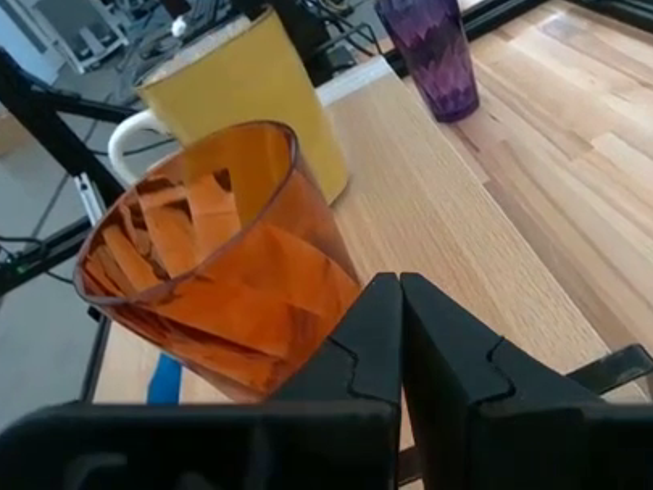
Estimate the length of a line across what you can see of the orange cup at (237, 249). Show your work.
True span ≈ 7.5 cm
Edge pixels: (156, 347), (307, 166)
Apparent span = √((307 − 156)² + (347 − 166)²) = 236 px
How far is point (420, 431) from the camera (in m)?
0.09
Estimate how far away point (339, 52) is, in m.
0.78
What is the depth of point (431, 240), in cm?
28.2
